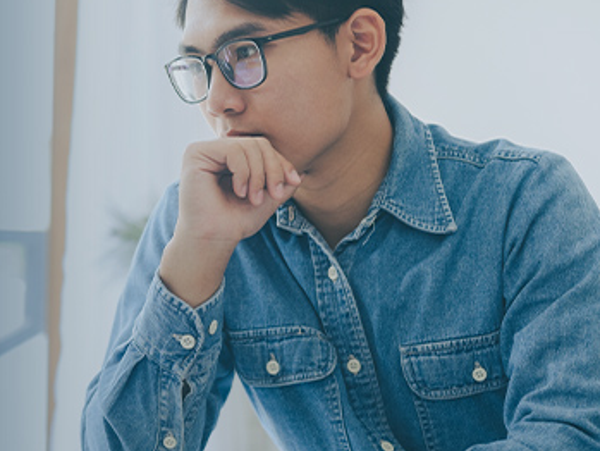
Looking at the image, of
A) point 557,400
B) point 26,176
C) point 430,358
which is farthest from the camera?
point 26,176

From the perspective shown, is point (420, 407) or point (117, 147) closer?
point (420, 407)

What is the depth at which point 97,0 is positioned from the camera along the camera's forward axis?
8.51 ft

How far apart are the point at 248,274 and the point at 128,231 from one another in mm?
1512

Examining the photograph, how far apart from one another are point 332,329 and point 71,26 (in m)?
1.71

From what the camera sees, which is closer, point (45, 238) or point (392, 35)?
point (392, 35)

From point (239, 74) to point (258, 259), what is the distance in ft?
0.76

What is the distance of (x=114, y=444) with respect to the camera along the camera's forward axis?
101cm

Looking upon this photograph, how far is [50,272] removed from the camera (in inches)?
96.6

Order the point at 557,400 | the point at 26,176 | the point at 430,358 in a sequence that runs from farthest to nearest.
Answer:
the point at 26,176, the point at 430,358, the point at 557,400

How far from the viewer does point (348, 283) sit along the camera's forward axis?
1106mm

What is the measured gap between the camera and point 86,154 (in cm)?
253

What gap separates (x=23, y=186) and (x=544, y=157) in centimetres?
162

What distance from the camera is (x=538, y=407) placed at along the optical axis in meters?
0.89

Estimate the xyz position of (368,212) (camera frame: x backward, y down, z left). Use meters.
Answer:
(-1.13, -0.02, -0.08)

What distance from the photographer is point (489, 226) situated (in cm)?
107

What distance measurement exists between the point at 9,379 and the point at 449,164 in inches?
62.3

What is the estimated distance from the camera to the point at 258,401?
1.18 m

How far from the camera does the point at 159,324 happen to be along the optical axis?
979 mm

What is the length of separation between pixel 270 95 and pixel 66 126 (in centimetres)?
156

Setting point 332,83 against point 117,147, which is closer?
point 332,83

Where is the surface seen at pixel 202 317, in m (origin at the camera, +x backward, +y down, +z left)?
(-0.99, 0.10, 0.11)

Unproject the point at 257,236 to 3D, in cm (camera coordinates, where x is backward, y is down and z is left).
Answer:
(-117, 1, 5)
